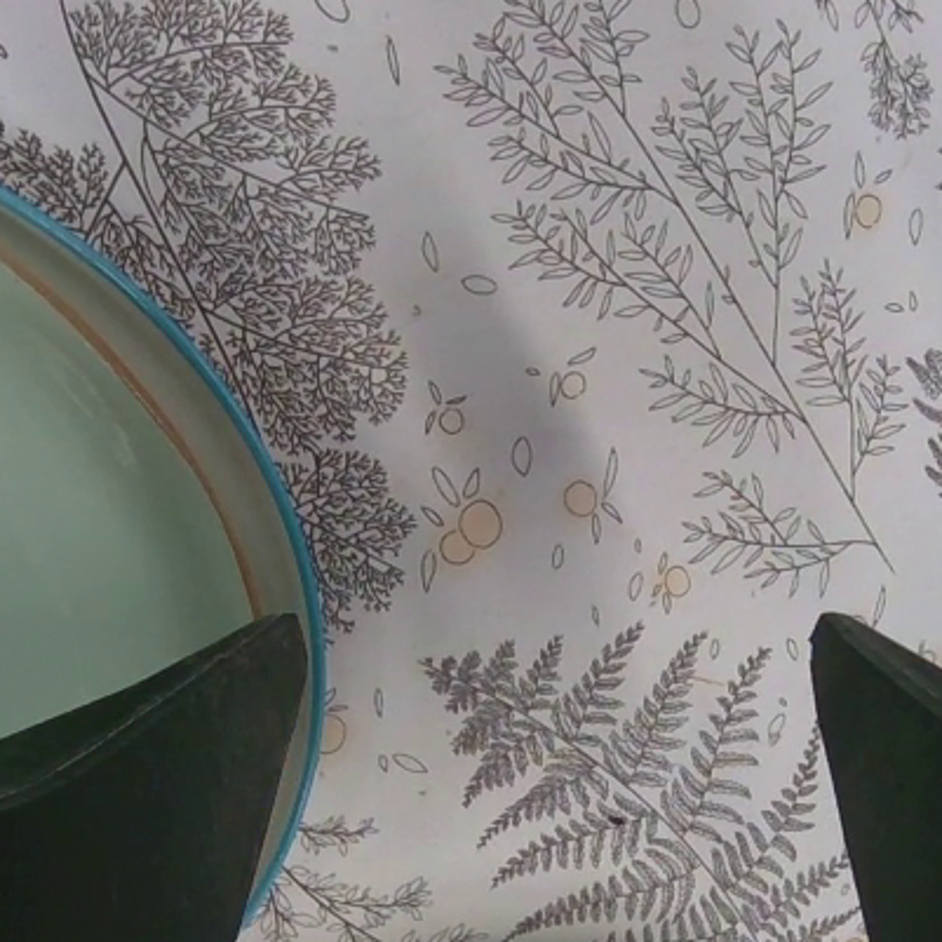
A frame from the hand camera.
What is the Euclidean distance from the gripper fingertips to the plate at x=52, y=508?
Approximately 9 cm.
